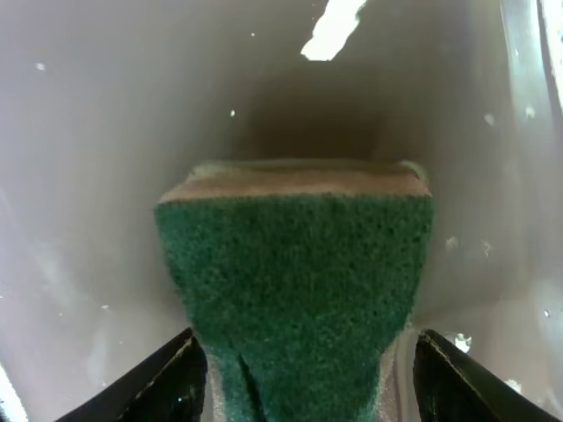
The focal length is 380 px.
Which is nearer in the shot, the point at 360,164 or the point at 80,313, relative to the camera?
the point at 360,164

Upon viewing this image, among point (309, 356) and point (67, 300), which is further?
point (67, 300)

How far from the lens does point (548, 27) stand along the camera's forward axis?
0.268 ft

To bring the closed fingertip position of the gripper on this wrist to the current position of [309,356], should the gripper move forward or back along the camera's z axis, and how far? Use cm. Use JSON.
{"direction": "back", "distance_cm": 2.1}

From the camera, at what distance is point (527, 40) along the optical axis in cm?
8.3

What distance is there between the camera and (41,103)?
9.6cm

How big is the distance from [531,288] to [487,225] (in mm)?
23

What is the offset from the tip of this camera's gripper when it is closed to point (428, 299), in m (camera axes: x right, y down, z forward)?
(0.034, -0.010, 0.007)

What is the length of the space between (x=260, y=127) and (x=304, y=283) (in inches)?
1.65

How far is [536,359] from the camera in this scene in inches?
4.06

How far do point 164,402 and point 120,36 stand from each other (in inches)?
3.16

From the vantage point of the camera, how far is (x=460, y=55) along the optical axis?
85 mm

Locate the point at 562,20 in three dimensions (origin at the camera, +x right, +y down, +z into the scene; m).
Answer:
(0.064, -0.043, 0.081)

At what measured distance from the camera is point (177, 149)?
96 millimetres

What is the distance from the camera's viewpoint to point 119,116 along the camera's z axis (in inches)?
3.76

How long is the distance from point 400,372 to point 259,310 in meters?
0.06

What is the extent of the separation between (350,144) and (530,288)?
6.3 cm

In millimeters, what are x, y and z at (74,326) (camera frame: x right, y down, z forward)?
(-58, 33, 111)

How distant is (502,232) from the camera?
95 mm

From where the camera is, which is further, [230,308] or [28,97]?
[28,97]

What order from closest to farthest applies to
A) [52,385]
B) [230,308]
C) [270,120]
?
[230,308] < [270,120] < [52,385]

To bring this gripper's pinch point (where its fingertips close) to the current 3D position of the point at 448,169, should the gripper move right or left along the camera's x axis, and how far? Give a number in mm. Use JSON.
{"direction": "right", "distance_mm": 35}

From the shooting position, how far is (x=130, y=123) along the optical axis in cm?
9.6

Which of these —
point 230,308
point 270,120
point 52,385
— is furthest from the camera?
point 52,385

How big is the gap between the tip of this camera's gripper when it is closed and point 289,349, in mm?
23

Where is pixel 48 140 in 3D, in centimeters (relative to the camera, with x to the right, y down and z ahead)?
(-5.8, -1.8, 9.8)

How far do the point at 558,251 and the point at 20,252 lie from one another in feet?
0.47
